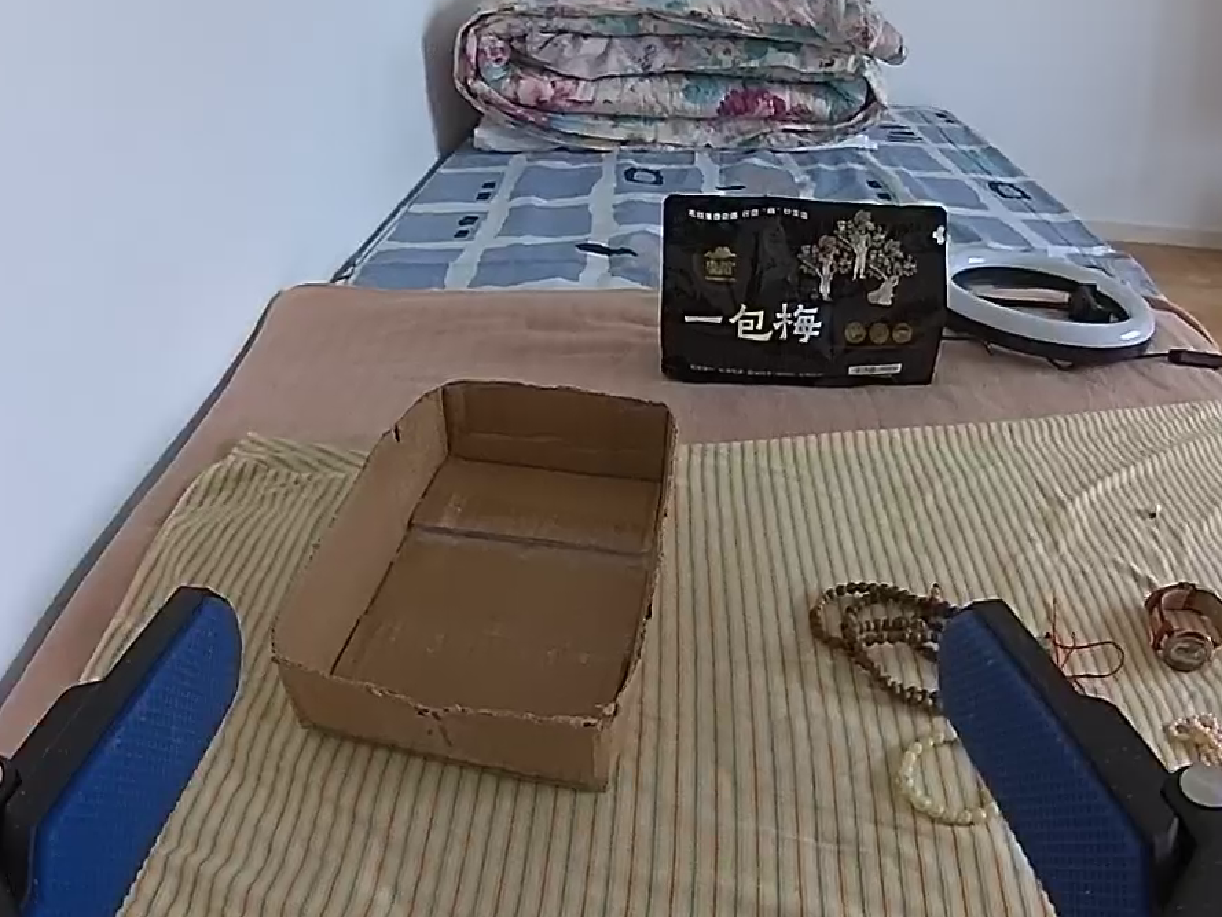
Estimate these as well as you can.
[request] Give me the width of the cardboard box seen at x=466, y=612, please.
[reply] 18.7 centimetres
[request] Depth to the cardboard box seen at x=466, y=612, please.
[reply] 46.4 centimetres
